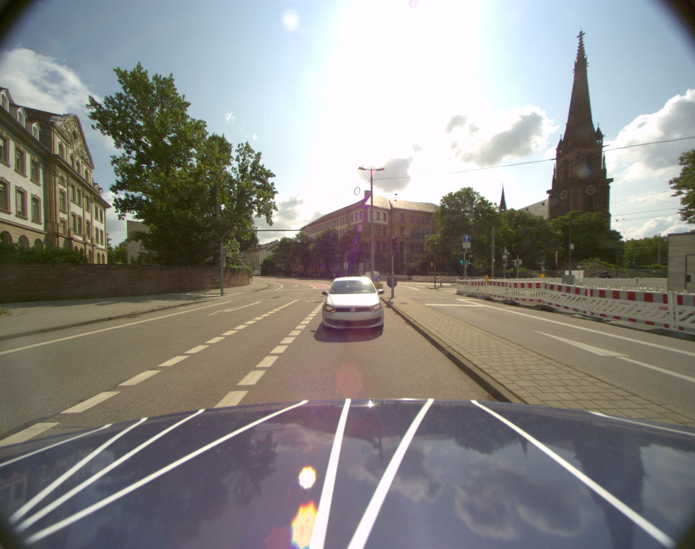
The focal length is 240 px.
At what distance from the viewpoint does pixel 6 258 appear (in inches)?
511

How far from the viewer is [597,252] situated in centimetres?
6290

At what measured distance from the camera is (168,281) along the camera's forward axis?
20.0m

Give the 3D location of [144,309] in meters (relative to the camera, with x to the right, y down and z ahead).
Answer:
(-10.12, 1.60, 12.06)

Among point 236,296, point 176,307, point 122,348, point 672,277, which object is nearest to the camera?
point 122,348

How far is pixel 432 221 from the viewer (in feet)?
244

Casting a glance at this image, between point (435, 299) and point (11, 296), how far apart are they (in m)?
23.7

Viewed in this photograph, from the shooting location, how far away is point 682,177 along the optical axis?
3498 cm

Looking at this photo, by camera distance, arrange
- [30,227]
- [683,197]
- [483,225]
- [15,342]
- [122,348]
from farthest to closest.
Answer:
[483,225], [683,197], [30,227], [15,342], [122,348]

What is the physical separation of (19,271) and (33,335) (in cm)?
1086

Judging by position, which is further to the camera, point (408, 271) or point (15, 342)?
point (408, 271)

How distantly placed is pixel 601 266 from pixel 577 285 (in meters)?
42.3

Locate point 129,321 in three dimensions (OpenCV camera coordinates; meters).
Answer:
(-8.93, 1.79, 9.93)

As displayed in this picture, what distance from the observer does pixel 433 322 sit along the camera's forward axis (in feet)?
23.7

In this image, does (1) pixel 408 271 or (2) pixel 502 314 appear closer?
(2) pixel 502 314

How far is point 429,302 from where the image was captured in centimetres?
1329

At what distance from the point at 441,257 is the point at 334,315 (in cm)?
6247

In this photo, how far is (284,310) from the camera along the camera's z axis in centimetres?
1148

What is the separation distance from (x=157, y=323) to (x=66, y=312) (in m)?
5.71

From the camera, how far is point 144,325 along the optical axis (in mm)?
8892

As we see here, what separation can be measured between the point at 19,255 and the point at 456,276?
54.9 metres

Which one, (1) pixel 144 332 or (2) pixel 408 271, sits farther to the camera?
(2) pixel 408 271

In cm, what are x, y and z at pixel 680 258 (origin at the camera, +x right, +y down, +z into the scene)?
(1165, -65, 859)
